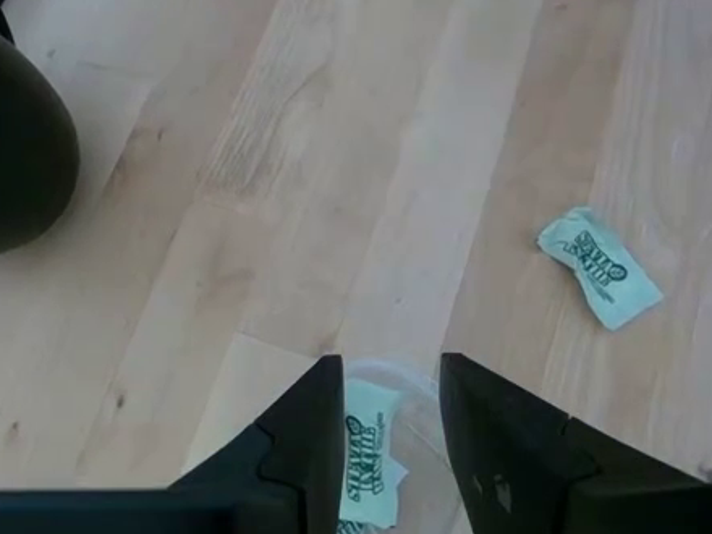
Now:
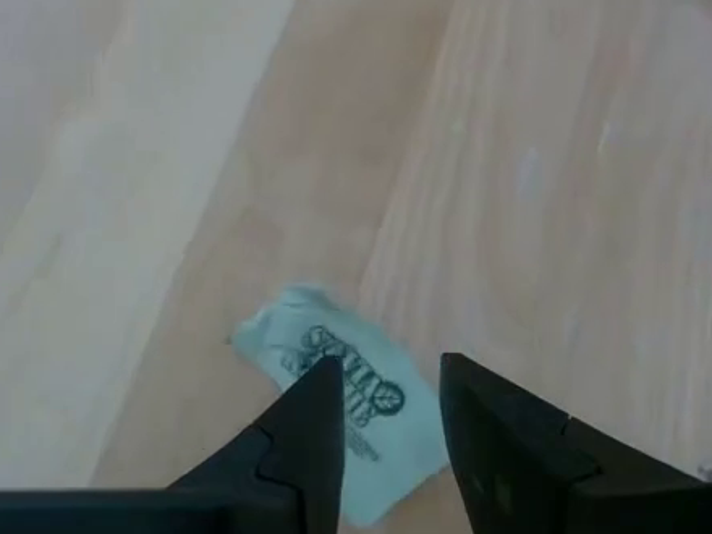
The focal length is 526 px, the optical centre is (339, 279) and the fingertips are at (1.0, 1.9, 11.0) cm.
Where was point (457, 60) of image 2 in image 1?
[630, 82]
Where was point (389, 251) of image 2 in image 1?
[602, 194]
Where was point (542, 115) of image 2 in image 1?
[685, 113]
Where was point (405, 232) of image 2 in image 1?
[609, 183]
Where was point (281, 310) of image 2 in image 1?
[565, 222]
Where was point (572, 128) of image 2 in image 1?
[704, 120]
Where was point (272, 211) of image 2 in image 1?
[531, 176]
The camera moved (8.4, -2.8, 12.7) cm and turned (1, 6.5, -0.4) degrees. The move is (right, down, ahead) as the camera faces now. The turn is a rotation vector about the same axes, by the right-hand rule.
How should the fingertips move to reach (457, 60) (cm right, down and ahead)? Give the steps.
Match in image 1: (630, 82)
Lens distortion: small
With the camera's turn undone = (630, 82) rotated by (-1, -6.5, 0.4) degrees = (556, 104)
Shift in x = 556 - 457 = 99 px
Pixels from centre = 556 - 339 = 217 px
Depth = (focal length * move right - pixels from centre * move ahead) / shift = (526 * 8.4 - 217 * 12.7) / 99 = (4418.4 - 2755.9) / 99 = 1662.5 / 99 = 16.8 cm
Right of the camera = (x - centre x) * depth / focal length = (457 - 339) * 16.8 / 526 = 3.8 cm
Down from the camera = (y - centre y) * depth / focal length = (60 - 279) * 16.8 / 526 = -7.0 cm
From the fingertips = (right, down, depth) - fingertips = (3.8, -7.0, 16.8) - (1.0, 1.9, 11.0) = (2.8, -8.9, 5.8) cm
Between the fingers? no
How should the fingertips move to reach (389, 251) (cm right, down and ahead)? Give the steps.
Match in image 1: (602, 194)
Lens distortion: small
With the camera's turn undone = (602, 194) rotated by (-1, -6.5, 0.4) degrees = (531, 209)
Shift in x = 531 - 389 = 142 px
Pixels from centre = 531 - 339 = 192 px
Depth = (focal length * move right - pixels from centre * move ahead) / shift = (526 * 8.4 - 192 * 12.7) / 142 = (4418.4 - 2438.4) / 142 = 1980 / 142 = 13.9 cm
Right of the camera = (x - centre x) * depth / focal length = (389 - 339) * 13.9 / 526 = 1.3 cm
Down from the camera = (y - centre y) * depth / focal length = (251 - 279) * 13.9 / 526 = -0.7 cm
From the fingertips = (right, down, depth) - fingertips = (1.3, -0.7, 13.9) - (1.0, 1.9, 11.0) = (0.3, -2.6, 2.9) cm
Between the fingers? no
